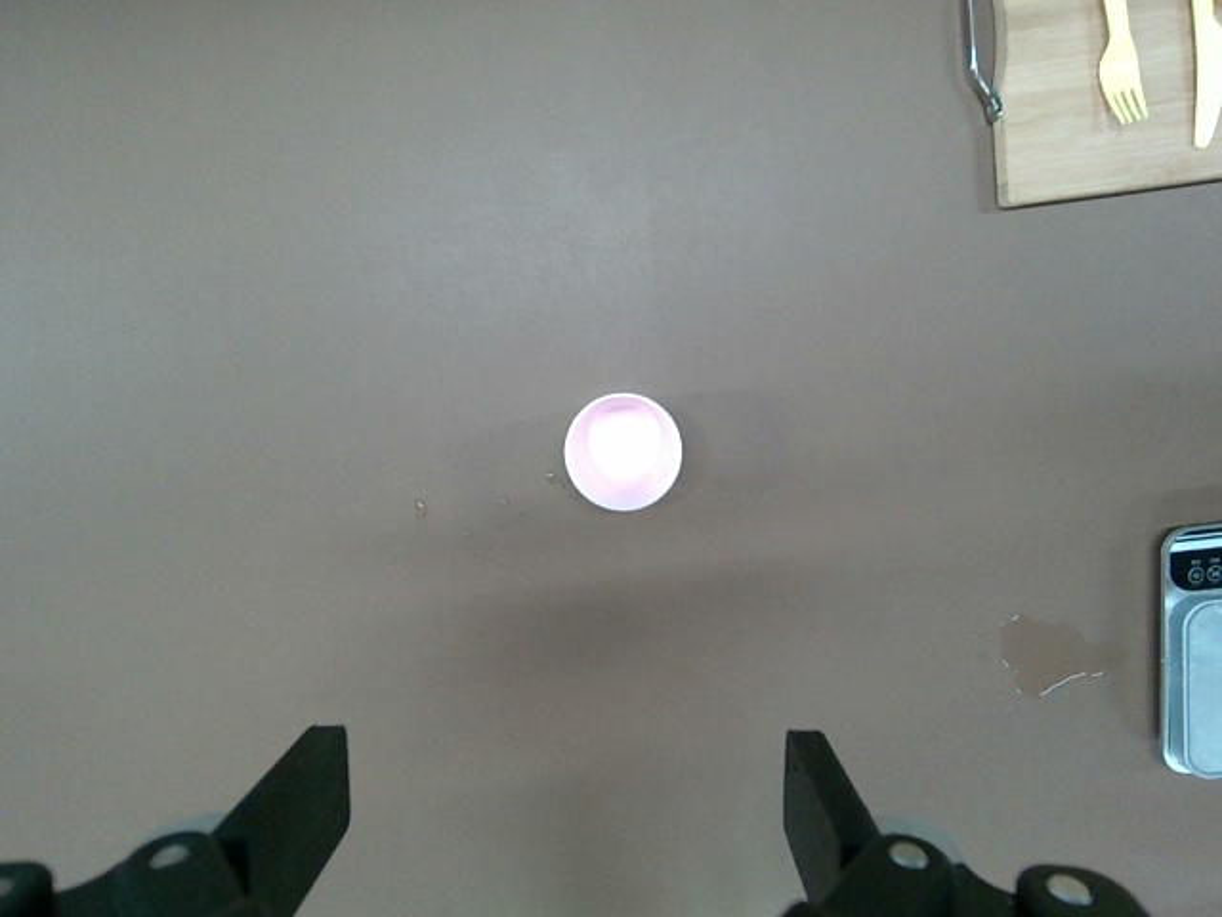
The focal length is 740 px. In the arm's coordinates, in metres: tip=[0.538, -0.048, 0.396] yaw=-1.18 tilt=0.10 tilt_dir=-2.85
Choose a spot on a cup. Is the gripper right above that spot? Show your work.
Cup: at (623, 451)
Spot straight below the gripper: (608, 451)
Error right in the image ≈ 0.011 m
Error up in the image ≈ -0.001 m
Image right, in the arm's axes = (cos(yaw), sin(yaw)) = (cos(-1.18), sin(-1.18)) = (0.381, -0.925)
Image up, in the arm's axes = (-sin(yaw), cos(yaw)) = (0.925, 0.381)
Move = error right · image right + error up · image up = 0.011 · (0.381, -0.925) + (-0.001) · (0.925, 0.381) = (0.003, -0.011) m
Target = tip + move = (0.538, -0.048) + (0.003, -0.011) = (0.541, -0.059) m
Distance to move = √(0.003² + (-0.011)²) = 0.011 m
Lined up (within 0.02 m)? 0.011 < 0.02, so yes
